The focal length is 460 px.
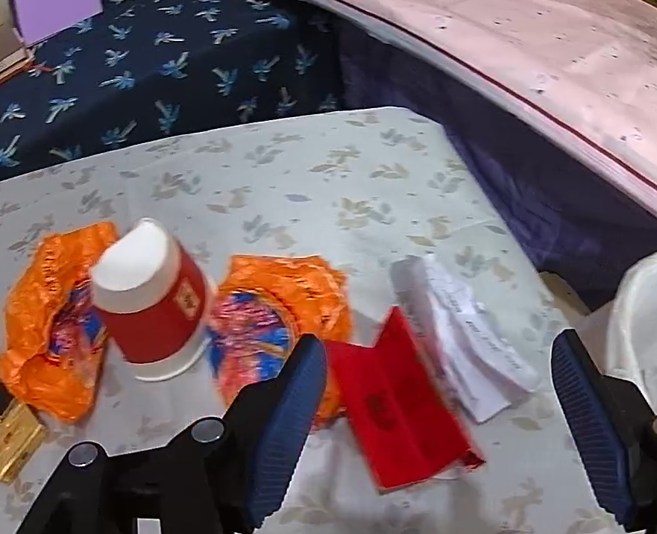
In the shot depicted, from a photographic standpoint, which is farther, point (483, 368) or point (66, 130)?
point (66, 130)

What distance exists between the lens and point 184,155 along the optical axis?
1.304 feet

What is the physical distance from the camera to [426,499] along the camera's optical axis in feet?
0.76

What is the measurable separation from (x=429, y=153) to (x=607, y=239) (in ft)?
1.24

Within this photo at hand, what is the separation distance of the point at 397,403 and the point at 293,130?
0.901 feet

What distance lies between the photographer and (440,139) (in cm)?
42.1

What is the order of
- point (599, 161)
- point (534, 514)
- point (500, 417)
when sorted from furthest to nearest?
point (599, 161) > point (500, 417) > point (534, 514)

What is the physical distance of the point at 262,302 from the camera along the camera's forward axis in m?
0.28

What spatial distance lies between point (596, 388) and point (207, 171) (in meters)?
0.36

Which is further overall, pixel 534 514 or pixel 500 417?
pixel 500 417

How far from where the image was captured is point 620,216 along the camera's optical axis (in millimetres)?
543

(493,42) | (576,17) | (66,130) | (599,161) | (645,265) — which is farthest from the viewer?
(576,17)

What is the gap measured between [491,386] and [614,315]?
4.60 inches

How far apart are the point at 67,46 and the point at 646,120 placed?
2.742ft

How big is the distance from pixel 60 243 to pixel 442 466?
29.7 cm

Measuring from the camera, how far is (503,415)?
25.7 centimetres

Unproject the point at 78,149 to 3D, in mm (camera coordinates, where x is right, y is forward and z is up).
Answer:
(-339, 529, 139)

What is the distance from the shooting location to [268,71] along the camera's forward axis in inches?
27.37

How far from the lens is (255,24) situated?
2.089 feet

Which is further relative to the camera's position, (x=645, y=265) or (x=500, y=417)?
(x=645, y=265)

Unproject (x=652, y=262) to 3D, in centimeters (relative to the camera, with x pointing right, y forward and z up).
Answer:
(26.2, 30.8, -0.2)

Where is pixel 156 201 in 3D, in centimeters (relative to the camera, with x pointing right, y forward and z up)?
(-14.6, 36.4, 5.0)

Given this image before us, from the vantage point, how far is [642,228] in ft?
1.71
